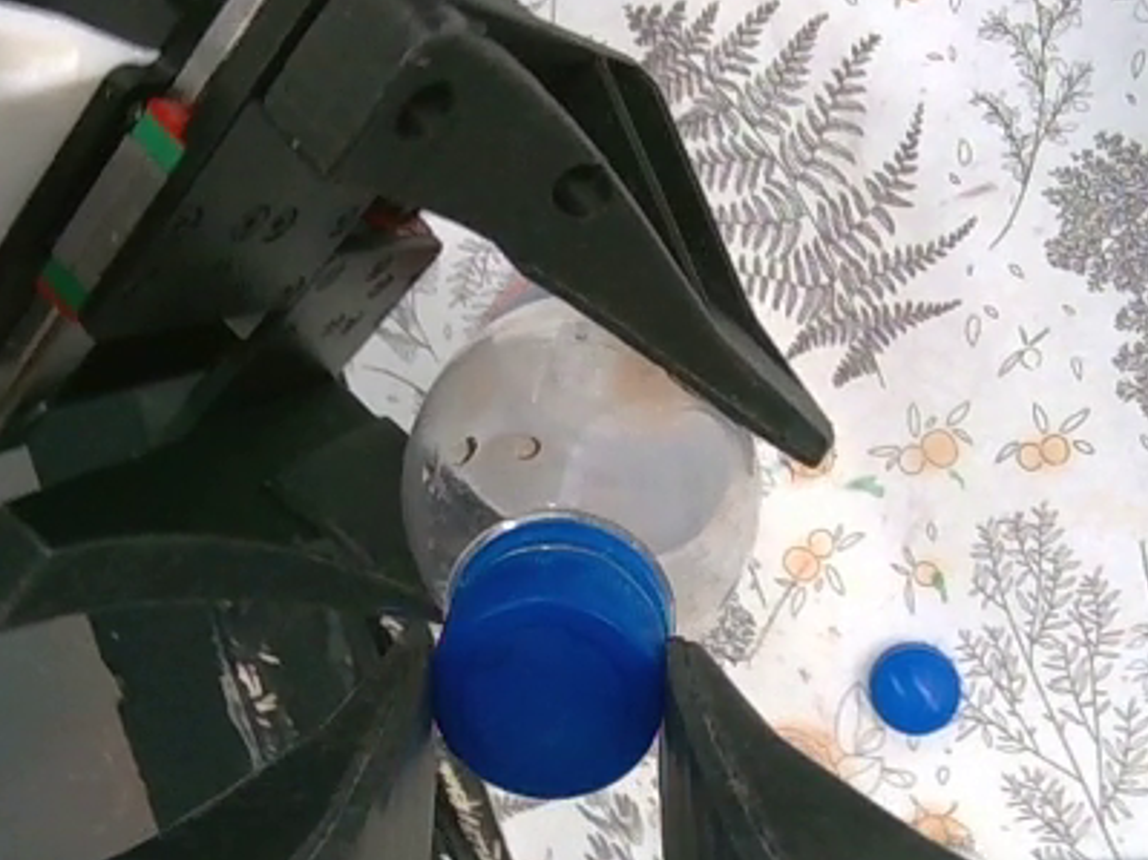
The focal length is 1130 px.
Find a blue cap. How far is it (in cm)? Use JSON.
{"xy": [550, 651], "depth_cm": 13.4}
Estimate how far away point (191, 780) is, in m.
0.462
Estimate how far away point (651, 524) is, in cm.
17.0
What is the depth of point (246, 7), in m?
0.129
